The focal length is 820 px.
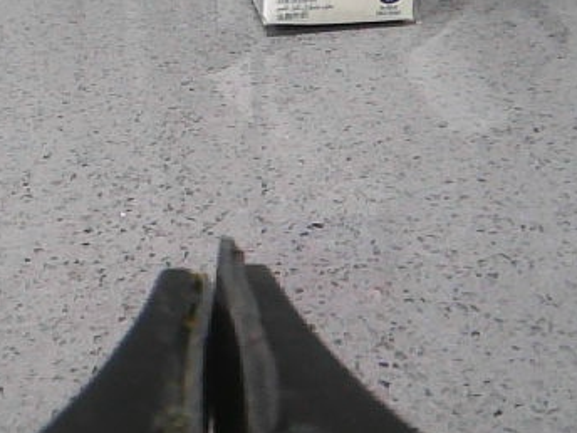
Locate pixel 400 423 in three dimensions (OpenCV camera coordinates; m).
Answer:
(0.010, 0.019, 0.079)

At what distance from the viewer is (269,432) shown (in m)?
0.077

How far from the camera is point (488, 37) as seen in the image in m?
0.391

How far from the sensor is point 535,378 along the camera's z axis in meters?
0.208

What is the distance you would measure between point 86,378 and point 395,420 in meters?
0.140

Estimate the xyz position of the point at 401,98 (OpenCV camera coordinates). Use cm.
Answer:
(4.6, -4.8, 33.7)

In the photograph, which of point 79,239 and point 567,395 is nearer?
point 567,395

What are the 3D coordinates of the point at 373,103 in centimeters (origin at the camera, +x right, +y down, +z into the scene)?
(3.4, -4.6, 33.5)

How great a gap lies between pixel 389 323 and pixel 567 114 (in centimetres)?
14.3

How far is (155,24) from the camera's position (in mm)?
416

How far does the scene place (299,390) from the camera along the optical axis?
8.4 cm

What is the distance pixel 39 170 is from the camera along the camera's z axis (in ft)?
0.953

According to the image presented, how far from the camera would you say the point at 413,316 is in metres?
0.226

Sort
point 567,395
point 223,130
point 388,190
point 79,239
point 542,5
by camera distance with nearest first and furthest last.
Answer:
point 567,395 < point 79,239 < point 388,190 < point 223,130 < point 542,5

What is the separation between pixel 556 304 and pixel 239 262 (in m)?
0.132

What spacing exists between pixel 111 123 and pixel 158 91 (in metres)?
0.034

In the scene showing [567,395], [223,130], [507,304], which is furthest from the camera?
[223,130]

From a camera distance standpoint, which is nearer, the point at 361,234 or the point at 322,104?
the point at 361,234

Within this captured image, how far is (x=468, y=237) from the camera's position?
0.255 m

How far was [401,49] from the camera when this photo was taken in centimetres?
38.1

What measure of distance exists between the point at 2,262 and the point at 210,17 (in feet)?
0.718

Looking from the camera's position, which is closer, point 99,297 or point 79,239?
point 99,297

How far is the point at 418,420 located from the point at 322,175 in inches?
4.34
